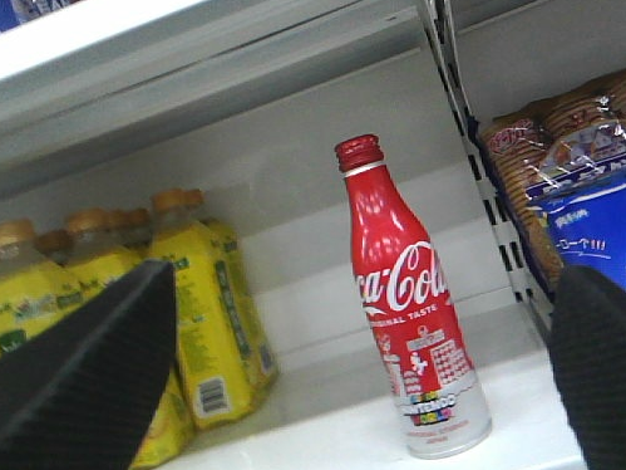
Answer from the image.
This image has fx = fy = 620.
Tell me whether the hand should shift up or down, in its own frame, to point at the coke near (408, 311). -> Down.
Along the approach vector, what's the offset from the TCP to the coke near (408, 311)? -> Around 20.4cm.
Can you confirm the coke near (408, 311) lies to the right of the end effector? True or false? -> True.
